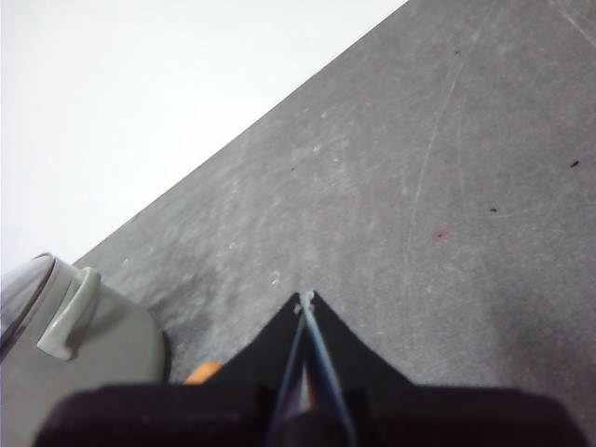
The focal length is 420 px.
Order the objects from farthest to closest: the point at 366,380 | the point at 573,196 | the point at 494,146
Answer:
the point at 494,146
the point at 573,196
the point at 366,380

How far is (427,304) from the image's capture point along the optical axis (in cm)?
25.4

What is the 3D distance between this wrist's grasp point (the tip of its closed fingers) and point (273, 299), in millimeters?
234

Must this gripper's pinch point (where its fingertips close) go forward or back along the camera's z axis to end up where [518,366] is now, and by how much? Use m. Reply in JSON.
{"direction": "forward", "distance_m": 0.064}

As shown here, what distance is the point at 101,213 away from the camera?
90.5 cm

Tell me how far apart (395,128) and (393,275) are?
190 mm

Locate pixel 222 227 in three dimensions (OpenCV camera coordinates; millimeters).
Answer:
(-108, 7, 542)

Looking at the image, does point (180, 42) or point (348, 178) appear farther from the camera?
point (180, 42)

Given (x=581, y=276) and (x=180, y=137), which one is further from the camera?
(x=180, y=137)

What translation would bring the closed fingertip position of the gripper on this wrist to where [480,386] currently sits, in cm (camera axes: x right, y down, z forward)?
(8.5, 5.3, 6.9)

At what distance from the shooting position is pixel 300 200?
0.451 m

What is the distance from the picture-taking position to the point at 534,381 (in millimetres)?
189

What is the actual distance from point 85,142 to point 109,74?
0.488 ft

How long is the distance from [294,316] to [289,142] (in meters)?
0.505

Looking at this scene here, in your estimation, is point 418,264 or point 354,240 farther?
point 354,240

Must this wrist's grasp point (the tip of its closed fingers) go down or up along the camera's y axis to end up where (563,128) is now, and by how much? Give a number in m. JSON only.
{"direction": "up", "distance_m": 0.087}

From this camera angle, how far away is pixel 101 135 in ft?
2.621

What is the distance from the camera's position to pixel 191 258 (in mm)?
540

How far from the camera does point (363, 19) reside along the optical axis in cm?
68.9

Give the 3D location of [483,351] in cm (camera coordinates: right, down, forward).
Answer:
(9.0, 6.6, 21.4)

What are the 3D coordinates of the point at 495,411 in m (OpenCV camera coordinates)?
(0.024, 0.024, 0.054)

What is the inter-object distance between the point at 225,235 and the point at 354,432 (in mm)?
466

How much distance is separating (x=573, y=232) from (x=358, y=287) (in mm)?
137

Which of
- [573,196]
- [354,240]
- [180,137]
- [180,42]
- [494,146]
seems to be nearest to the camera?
[573,196]

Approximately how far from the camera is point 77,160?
82.9 cm

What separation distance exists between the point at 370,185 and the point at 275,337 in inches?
11.76

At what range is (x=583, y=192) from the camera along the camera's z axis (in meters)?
0.237
